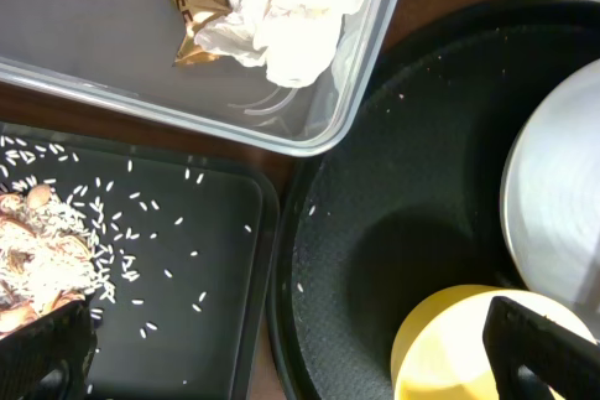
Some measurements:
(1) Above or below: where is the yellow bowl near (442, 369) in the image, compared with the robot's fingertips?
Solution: In the image, the yellow bowl near (442, 369) is below the robot's fingertips.
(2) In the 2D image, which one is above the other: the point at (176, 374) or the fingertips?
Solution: In the 2D image, the fingertips are above the point at (176, 374).
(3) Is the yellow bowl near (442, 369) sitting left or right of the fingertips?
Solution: right
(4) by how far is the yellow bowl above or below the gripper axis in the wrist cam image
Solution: Around 15.6 centimetres down, I think.
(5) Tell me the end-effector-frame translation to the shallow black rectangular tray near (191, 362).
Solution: 6.5 centimetres to the left, 14.8 centimetres down and 10.9 centimetres forward in the hand's frame.
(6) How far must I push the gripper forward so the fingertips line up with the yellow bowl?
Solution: Close to 11.0 centimetres.
